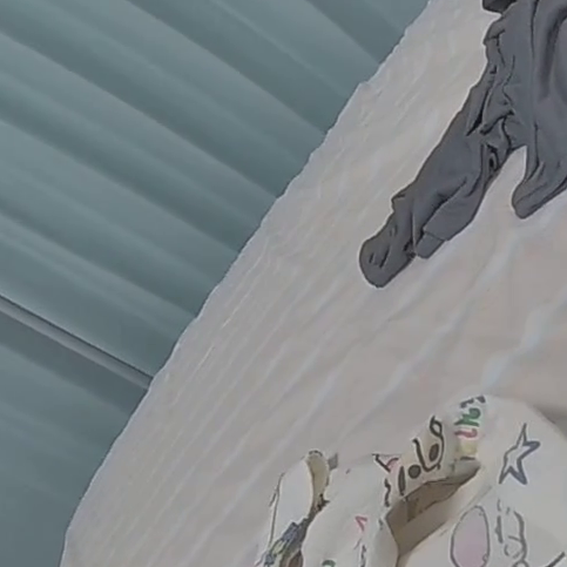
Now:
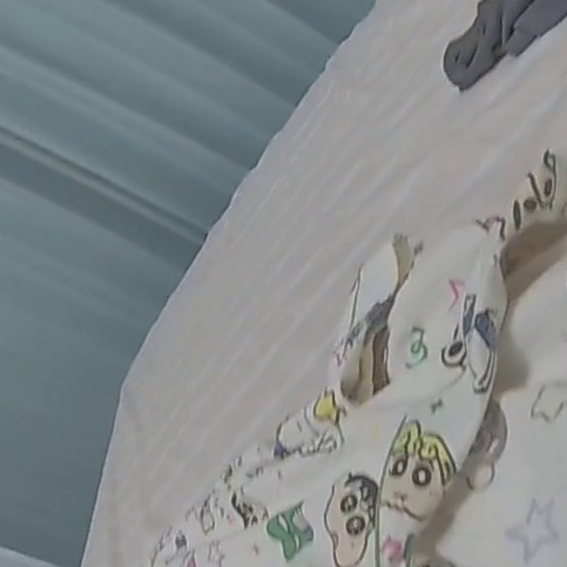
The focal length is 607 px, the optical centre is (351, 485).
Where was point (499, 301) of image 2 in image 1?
[389, 560]
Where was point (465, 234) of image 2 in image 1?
[368, 471]
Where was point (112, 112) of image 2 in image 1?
[57, 258]
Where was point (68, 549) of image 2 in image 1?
out of view
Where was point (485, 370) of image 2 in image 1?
out of view
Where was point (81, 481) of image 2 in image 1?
out of view
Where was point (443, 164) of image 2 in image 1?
[357, 371]
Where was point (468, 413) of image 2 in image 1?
out of view
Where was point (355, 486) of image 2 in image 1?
out of view
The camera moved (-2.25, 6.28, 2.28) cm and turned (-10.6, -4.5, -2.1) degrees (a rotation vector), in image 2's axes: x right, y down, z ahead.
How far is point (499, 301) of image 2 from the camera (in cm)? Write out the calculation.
In image 1: (389, 560)
Lens distortion: too large to triangulate
Depth: about 24.8 cm
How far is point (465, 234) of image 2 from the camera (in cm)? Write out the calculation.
In image 1: (368, 471)
Lens distortion: too large to triangulate
Depth: about 30.0 cm
